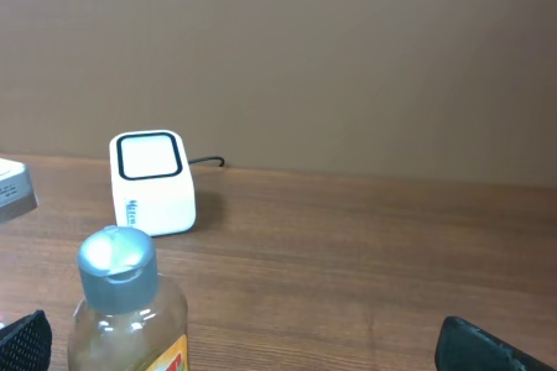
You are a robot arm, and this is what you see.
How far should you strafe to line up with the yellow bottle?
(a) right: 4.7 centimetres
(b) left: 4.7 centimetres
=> (b)
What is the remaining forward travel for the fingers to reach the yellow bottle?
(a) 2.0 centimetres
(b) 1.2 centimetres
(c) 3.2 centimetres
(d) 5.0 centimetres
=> (d)
